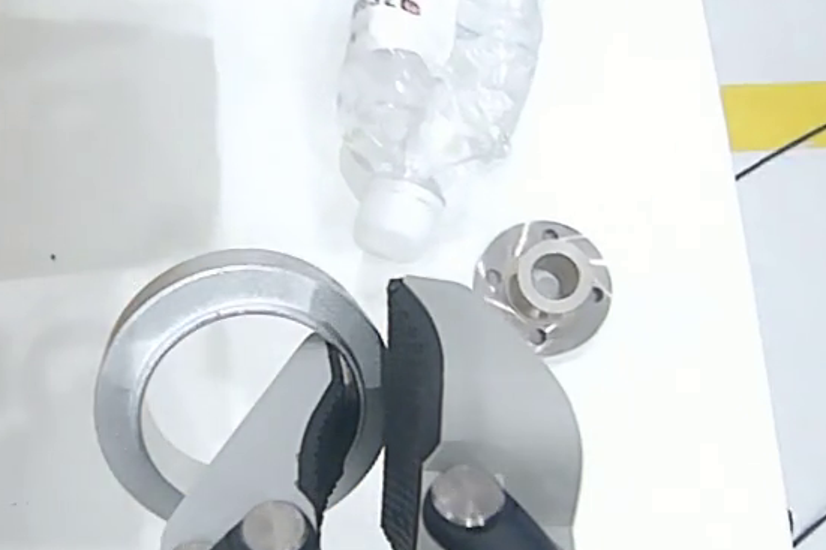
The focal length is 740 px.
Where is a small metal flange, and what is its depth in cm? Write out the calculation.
Position in the image: (547, 276)
Opposite edges: (501, 233), (597, 330)
Apparent size = sqrt((597 - 501)**2 + (330 - 233)**2) = 136 px
Real size ~ 5.6 cm
Depth = focal length * real size / apparent size = 740 * 5.6 / 136 = 30.5 cm
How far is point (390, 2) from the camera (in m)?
0.270
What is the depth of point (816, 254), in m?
0.977
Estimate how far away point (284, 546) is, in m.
0.079
